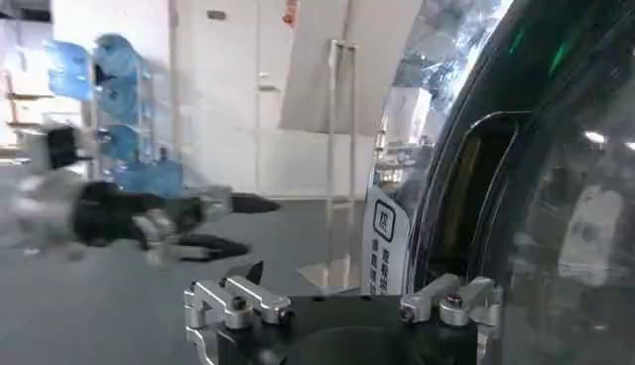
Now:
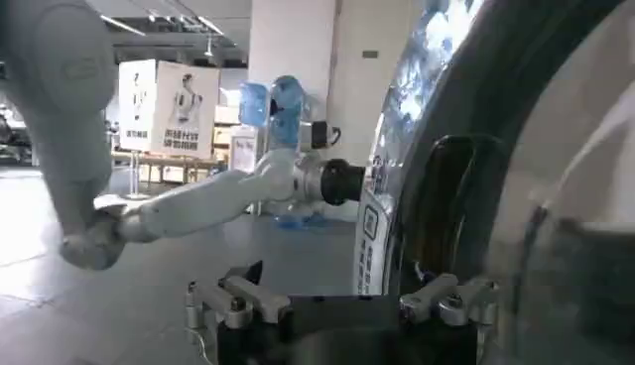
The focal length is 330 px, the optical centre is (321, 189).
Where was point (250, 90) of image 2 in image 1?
[61, 51]
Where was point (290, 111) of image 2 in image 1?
[123, 79]
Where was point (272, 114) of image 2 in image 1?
[98, 83]
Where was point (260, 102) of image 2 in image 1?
[79, 67]
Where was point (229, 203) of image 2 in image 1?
out of view
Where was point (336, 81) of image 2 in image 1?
[180, 45]
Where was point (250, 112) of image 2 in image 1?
[65, 80]
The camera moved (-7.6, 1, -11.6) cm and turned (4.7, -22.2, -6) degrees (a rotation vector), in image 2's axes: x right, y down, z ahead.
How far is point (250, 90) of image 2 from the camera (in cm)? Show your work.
Match in image 1: (61, 51)
Lens distortion: small
With the camera's turn undone = (61, 51) rotated by (-4.7, 22.2, 6) degrees = (241, 88)
Shift in x = 241 - 250 = -9 px, too small to triangulate
Estimated depth ≈ 281.0 cm
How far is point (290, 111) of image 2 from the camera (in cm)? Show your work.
Match in image 1: (123, 79)
Lens distortion: small
With the camera's turn undone = (123, 79) rotated by (-4.7, 22.2, 6) degrees = (281, 109)
Shift in x = 281 - 290 = -9 px, too small to triangulate
Estimated depth ≈ 280.4 cm
